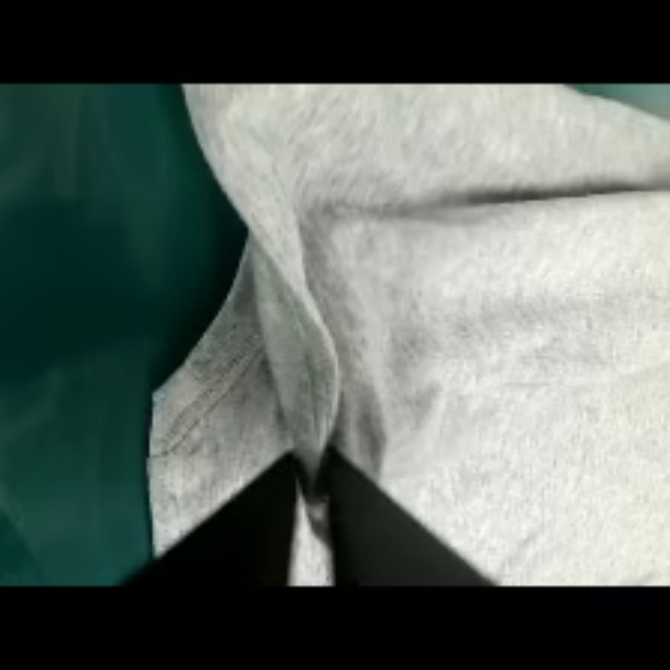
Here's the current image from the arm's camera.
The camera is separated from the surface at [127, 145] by 170 millimetres.
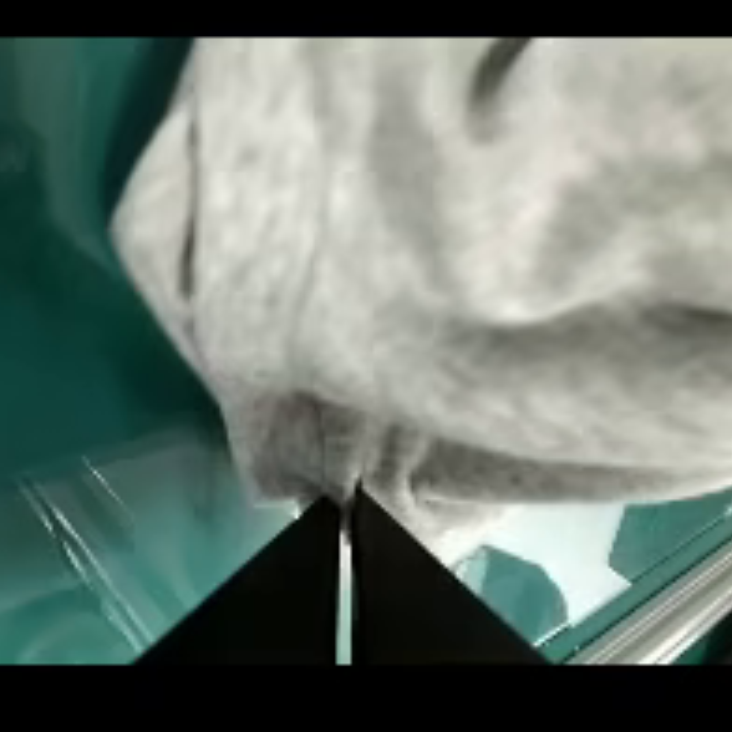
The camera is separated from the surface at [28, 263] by 126 millimetres.
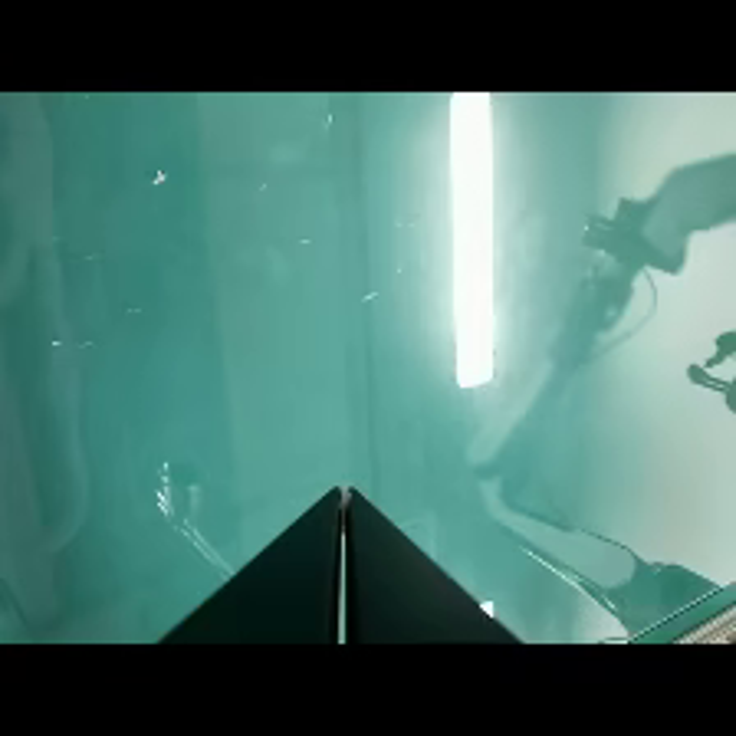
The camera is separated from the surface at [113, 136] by 365 millimetres.
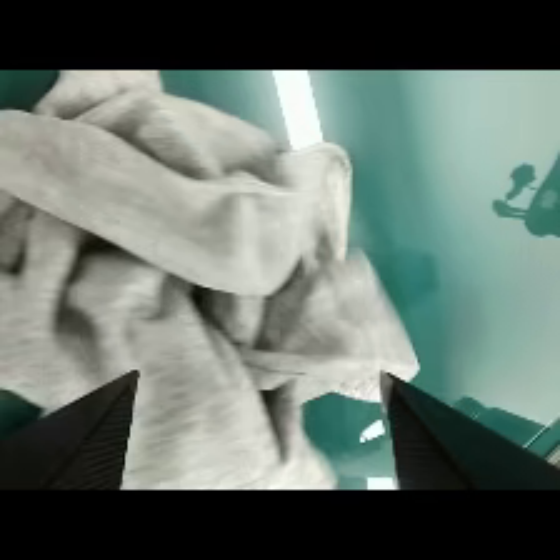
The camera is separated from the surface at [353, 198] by 354 millimetres.
